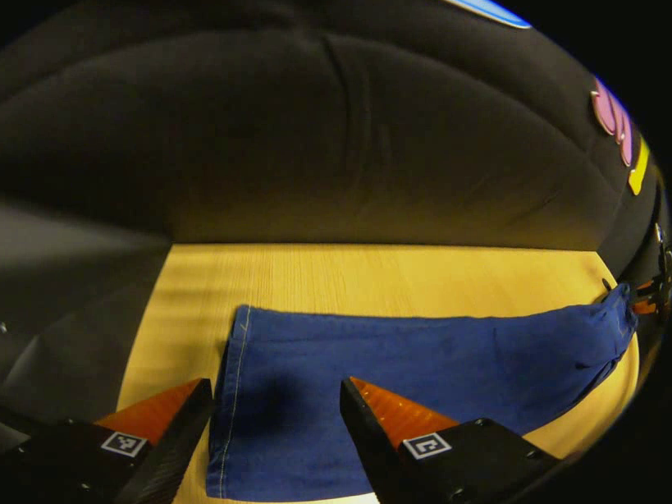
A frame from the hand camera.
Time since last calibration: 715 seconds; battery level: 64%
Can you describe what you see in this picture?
A dark blue denim-like garment with pale stitching lies across a light wooden table in front of my gripper, with its far right end bunched up beside another gripper and dark material behind the table.

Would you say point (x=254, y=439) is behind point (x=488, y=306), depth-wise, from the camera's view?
No

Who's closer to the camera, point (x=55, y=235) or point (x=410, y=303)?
I'd say point (x=55, y=235).

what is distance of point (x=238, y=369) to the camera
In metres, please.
Approximately 0.210 meters.

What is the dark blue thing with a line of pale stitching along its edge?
A denim-like garment, probably jeans

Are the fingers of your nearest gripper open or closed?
Open

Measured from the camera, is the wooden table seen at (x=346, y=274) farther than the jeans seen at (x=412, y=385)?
Yes

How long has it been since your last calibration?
715 seconds

